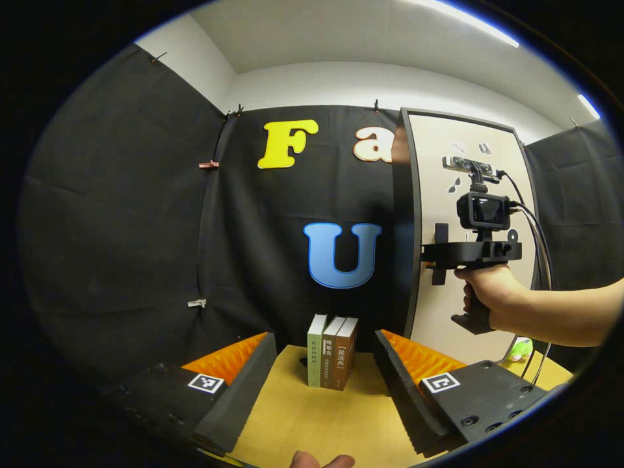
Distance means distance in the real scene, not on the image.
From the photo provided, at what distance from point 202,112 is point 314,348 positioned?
3.919 ft

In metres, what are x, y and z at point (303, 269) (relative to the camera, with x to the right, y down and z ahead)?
(-0.036, 0.175, 0.890)

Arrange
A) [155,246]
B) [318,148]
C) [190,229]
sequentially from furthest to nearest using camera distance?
[318,148] → [190,229] → [155,246]

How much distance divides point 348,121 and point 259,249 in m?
0.848

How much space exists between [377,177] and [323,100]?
2.066 ft

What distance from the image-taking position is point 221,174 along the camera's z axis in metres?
0.885

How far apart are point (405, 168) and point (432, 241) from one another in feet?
0.815

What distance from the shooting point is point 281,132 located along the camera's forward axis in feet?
3.114

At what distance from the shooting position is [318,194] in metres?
0.918

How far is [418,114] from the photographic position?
0.444 meters

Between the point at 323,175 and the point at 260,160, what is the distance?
1.047ft

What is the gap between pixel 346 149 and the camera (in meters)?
0.922

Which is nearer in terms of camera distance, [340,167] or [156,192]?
[156,192]

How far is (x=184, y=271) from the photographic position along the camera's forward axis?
69.9cm

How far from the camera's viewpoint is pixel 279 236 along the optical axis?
90.1 centimetres

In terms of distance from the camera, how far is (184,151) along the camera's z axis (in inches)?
27.02

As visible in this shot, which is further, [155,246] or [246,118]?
[246,118]

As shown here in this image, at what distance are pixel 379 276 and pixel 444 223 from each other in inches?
20.31

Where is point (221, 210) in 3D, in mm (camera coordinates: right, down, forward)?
(-411, -122, 874)

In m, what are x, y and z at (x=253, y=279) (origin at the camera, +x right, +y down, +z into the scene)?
(-0.258, 0.225, 0.860)

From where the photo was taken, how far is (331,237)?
0.895 m

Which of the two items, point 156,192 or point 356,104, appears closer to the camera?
point 156,192

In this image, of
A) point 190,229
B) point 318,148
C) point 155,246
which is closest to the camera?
point 155,246
